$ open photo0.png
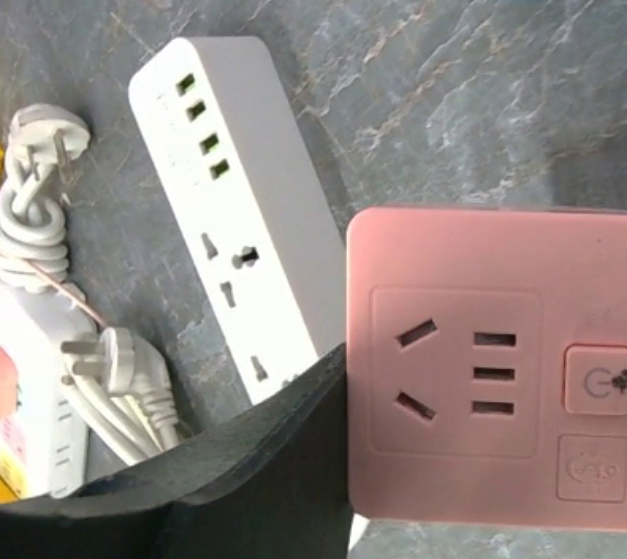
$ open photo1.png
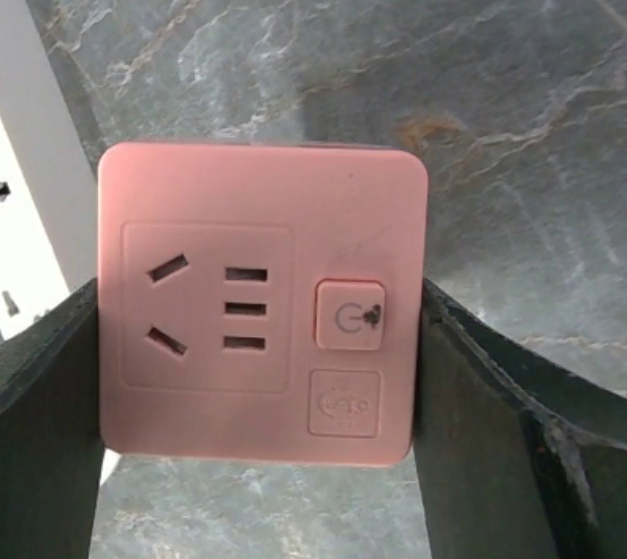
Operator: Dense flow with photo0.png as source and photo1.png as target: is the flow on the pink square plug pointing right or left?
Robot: Left.
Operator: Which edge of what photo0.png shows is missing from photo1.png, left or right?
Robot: Left.
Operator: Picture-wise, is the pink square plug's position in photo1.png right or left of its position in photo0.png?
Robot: Left.
